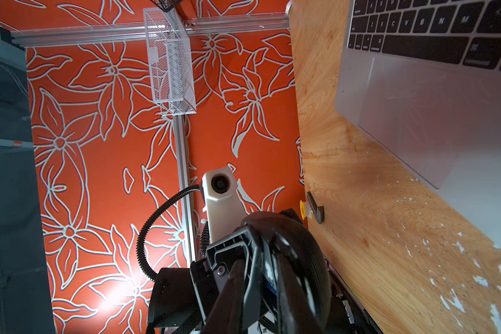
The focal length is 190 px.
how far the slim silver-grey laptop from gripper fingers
7.8 in
